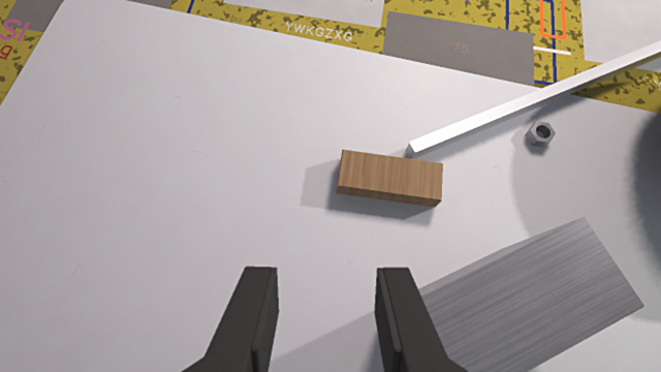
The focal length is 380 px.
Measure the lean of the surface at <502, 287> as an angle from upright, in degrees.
About 90°
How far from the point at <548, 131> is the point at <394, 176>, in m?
About 0.125 m
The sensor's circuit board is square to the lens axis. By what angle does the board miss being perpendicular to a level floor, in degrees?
About 70°
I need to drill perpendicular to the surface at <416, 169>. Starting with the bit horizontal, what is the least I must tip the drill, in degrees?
About 90°
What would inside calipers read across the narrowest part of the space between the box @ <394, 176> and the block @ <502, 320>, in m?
About 0.043 m
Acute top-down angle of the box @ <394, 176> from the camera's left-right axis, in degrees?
About 8°
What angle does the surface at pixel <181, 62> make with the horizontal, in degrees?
About 0°
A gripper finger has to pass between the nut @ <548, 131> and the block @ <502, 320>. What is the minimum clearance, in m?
About 0.084 m
